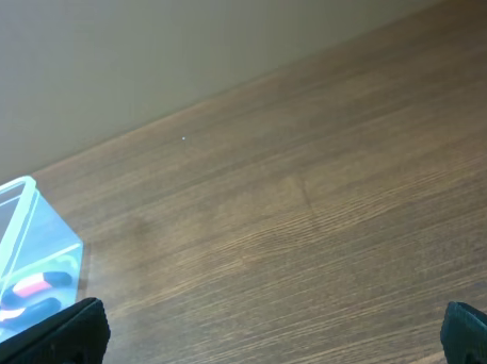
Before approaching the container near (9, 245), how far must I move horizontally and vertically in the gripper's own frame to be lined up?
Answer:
It's 21.1 centimetres to the left and 8.0 centimetres down.
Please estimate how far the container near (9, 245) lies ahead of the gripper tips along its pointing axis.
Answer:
15.4 centimetres ahead.
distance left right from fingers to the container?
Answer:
Roughly 21.1 centimetres to the left.
